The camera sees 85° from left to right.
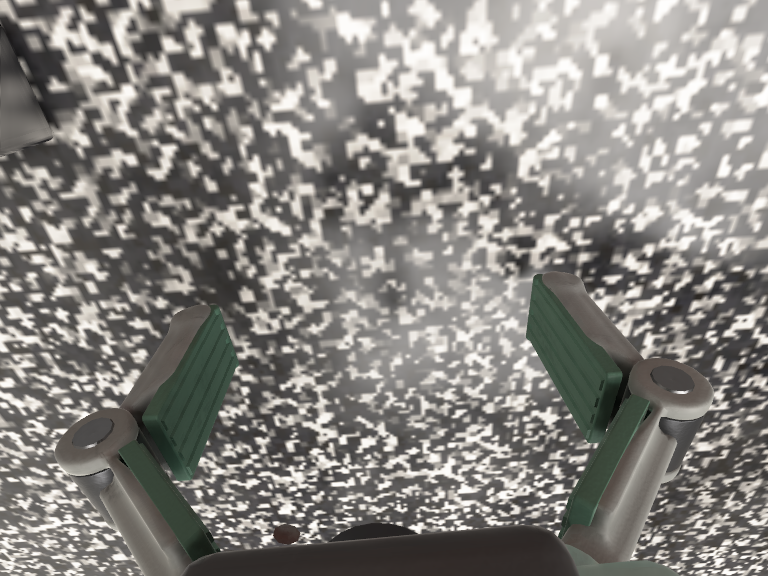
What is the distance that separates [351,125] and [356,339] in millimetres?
80

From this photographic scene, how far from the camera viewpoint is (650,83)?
11.9 cm

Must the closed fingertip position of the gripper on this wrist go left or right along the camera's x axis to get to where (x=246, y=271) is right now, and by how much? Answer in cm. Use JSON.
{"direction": "left", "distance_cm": 4.7}

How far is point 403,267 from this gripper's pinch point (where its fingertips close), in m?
0.023

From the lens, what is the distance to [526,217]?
139mm

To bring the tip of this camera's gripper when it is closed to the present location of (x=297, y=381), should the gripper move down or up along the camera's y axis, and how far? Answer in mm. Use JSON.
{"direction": "down", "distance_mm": 29}

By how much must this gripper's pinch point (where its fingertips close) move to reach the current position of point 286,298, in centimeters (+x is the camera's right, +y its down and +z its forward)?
(-3.4, -0.6, 2.0)

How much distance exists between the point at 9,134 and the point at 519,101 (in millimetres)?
137

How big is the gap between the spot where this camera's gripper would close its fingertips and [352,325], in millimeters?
29

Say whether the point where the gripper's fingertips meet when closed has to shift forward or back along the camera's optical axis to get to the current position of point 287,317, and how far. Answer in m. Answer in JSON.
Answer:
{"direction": "forward", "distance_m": 0.024}

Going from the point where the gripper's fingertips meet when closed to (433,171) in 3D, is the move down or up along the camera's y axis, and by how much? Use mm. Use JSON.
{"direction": "up", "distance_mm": 46}

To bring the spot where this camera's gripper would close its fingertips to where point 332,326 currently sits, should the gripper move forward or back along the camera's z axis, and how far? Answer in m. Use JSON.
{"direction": "forward", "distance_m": 0.026}

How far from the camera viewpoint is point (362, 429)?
0.193 m

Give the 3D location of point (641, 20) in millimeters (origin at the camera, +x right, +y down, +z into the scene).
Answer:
(68, -70, 111)

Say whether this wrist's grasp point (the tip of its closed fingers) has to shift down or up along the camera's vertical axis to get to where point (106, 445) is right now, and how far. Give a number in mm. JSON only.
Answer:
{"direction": "down", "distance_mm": 22}

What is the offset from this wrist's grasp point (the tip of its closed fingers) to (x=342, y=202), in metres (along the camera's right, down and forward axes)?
(-0.012, -0.038, 0.000)

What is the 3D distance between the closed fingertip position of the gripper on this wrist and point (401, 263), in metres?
0.024

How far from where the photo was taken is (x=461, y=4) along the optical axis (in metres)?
0.109

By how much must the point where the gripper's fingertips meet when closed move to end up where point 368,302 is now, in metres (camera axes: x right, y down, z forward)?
(-0.004, -0.005, 0.021)
